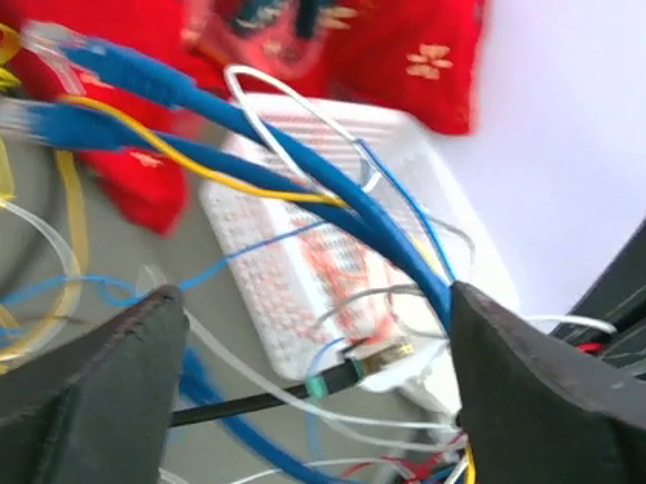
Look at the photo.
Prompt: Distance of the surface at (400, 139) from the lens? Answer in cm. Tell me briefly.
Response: Around 74.2 centimeters.

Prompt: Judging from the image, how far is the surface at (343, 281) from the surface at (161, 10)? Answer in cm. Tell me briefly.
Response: Close to 33.0 centimeters.

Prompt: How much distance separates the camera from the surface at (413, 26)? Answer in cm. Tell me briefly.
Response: Depth: 65.2 centimeters.

